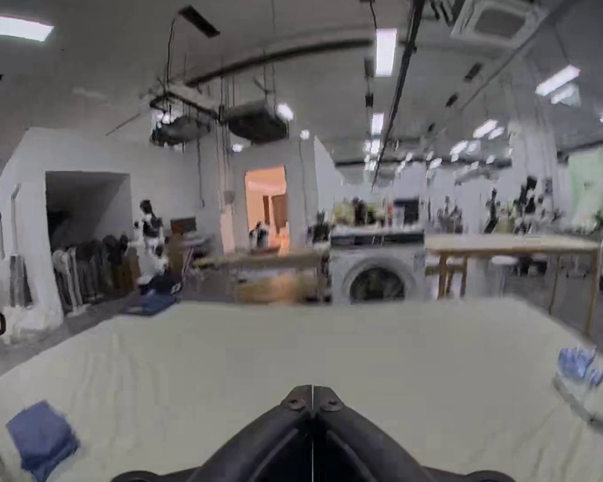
**Guess how far the surface at 171,152 is from the lens. (Unit: feet)**
about 18.4 feet

**Assess if the surface at 145,229 is at a larger distance from the camera than the surface at 178,178. Reply YES or NO.**
NO

**How far does the camera sit from the surface at 413,423? (Unit: feet)**
about 1.2 feet

**Camera distance of the surface at 249,298? (Unit: feet)**
about 5.9 feet

